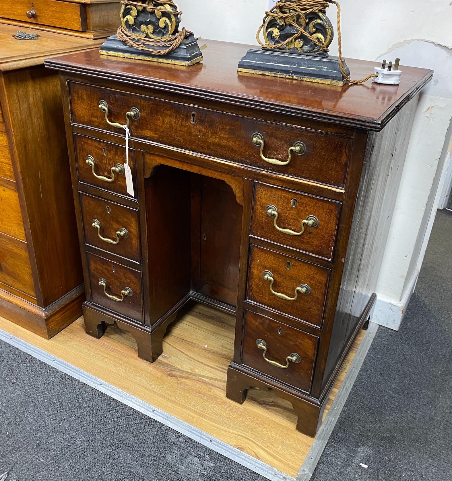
Tip to tip, the paper price tag at (128, 167) measures about 0.16 m.
The camera is separated from the paper price tag at (128, 167) by 1.57 m.
